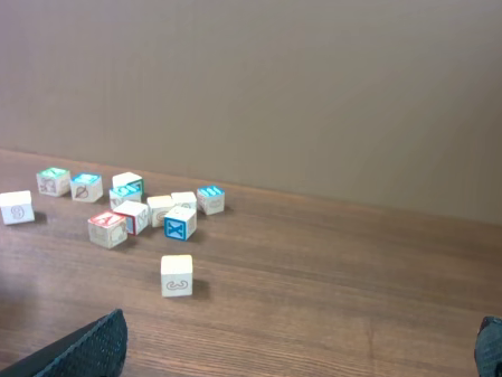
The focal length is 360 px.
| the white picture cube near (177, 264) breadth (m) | 0.029 |
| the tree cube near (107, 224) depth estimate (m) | 0.420 |
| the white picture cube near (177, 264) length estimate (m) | 0.040 |
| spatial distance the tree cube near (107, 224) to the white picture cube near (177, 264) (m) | 0.118 |
